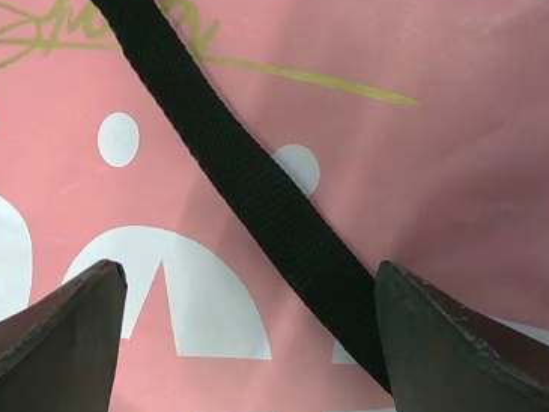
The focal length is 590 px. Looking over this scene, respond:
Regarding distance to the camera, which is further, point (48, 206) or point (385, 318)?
point (48, 206)

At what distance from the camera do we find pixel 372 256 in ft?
0.503

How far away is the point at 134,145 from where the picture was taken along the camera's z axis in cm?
18.4

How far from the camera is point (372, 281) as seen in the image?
15.2 cm

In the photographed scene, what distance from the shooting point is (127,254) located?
187 millimetres

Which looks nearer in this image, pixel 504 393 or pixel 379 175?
pixel 504 393

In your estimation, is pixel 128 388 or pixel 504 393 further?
pixel 128 388

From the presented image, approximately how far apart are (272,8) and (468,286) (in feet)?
0.290

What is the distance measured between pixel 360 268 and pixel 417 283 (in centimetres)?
2.8

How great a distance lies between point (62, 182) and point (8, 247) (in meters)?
0.035

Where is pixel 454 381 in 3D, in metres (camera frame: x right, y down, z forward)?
(0.028, 0.027, 0.091)

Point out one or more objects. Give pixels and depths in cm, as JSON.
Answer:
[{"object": "cover", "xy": [489, 134], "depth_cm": 14.5}]

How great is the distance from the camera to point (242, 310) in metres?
0.168

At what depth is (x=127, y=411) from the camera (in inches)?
7.38

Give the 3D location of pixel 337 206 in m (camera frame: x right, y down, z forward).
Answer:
(0.016, 0.000, 0.156)

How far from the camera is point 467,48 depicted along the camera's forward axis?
144 millimetres

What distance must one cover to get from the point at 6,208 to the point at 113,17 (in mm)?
81

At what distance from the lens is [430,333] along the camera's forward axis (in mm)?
103
